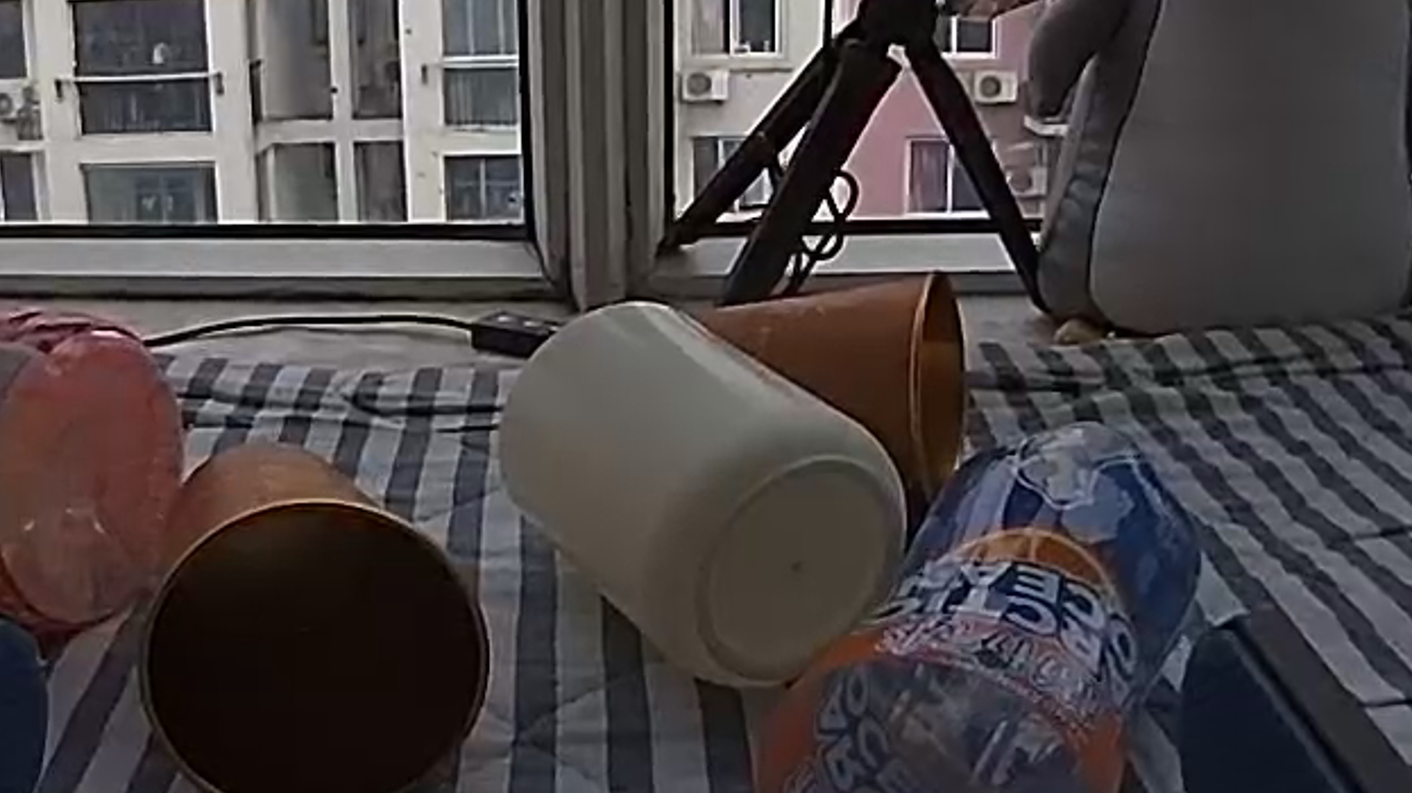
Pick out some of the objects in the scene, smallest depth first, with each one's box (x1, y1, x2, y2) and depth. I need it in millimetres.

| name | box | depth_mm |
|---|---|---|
| white bottle | [499, 301, 907, 687] | 307 |
| brown cup | [696, 274, 966, 512] | 393 |

